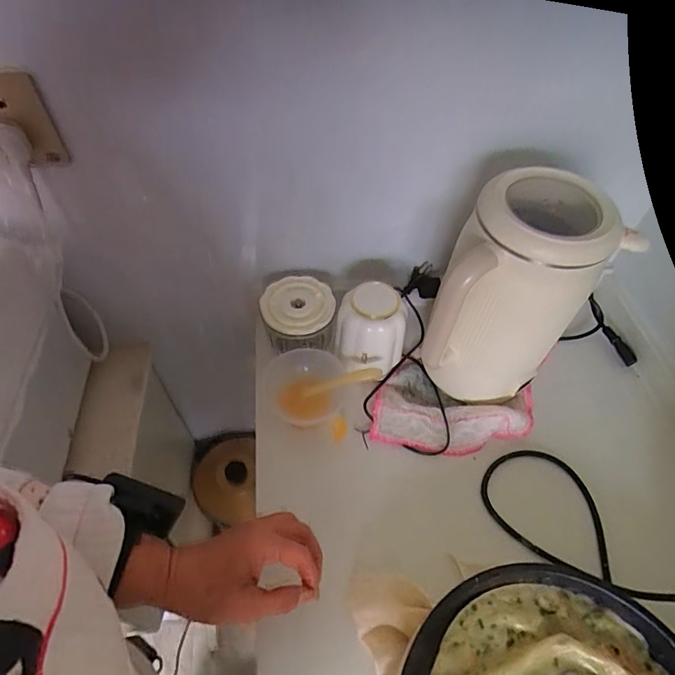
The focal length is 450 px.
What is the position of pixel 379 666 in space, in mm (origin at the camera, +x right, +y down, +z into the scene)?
(39, 306, 419)

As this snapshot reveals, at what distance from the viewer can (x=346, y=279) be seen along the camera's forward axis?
0.663m

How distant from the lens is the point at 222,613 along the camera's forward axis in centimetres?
34.1

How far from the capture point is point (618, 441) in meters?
0.609

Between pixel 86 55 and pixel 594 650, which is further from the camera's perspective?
pixel 594 650

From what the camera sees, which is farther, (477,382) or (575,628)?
(477,382)

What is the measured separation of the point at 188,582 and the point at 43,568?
0.164 m

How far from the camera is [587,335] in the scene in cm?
66.3

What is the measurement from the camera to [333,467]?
1.825 feet

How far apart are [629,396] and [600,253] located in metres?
0.323

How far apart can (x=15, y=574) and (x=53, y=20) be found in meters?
0.361

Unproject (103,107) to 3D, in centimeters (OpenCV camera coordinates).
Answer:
(-20.9, -20.6, 40.4)

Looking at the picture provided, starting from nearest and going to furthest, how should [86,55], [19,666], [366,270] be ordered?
[19,666]
[86,55]
[366,270]

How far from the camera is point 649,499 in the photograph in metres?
0.562

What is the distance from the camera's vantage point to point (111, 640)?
22.5cm

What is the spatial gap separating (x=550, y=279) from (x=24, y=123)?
0.520m

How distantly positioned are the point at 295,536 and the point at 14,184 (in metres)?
0.434

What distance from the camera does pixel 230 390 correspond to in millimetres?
953

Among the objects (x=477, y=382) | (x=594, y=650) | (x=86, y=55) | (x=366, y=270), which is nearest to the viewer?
(x=86, y=55)

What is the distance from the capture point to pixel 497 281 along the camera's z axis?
428 mm

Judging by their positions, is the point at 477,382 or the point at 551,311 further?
the point at 477,382

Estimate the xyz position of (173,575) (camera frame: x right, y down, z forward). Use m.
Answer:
(-0.121, 0.176, 0.334)

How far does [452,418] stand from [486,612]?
21.7 centimetres
